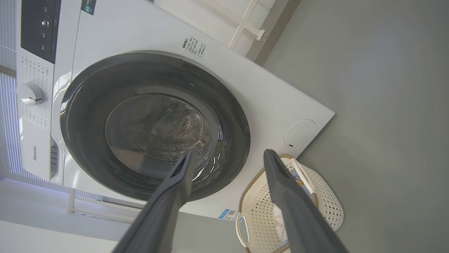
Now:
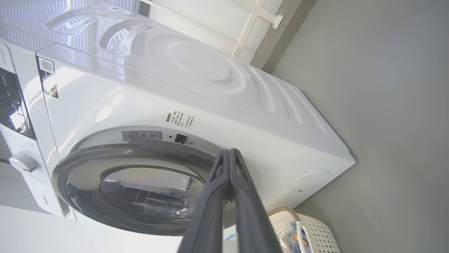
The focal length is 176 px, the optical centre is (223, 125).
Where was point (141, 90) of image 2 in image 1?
[168, 12]
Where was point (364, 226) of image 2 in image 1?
[351, 163]
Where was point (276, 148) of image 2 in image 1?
[270, 87]
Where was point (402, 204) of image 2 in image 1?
[377, 132]
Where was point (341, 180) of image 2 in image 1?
[324, 137]
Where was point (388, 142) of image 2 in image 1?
[357, 94]
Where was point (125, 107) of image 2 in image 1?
[150, 28]
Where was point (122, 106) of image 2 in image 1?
[149, 27]
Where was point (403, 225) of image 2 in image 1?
[381, 147]
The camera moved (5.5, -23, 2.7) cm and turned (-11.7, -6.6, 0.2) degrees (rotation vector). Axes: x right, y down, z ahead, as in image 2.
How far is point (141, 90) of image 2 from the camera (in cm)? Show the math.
Match in image 1: (168, 12)
Lens distortion: small
With the camera's turn undone = (168, 12) rotated by (11.7, 6.6, -0.2) degrees = (182, -42)
Shift in y = -42 - 90 = -132 px
Pixels from centre = -42 - 125 = -167 px
Depth = (focal length * move down - pixels from centre * move ahead) / shift = (176 * (-23) - (-167) * 2.7) / (-132) = (-4048 - (-450.9)) / (-132) = -3597.1 / (-132) = 27.3 cm
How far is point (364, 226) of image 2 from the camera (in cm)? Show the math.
Match in image 1: (351, 163)
Lens distortion: too large to triangulate
Depth by eye ~ 40.0 cm
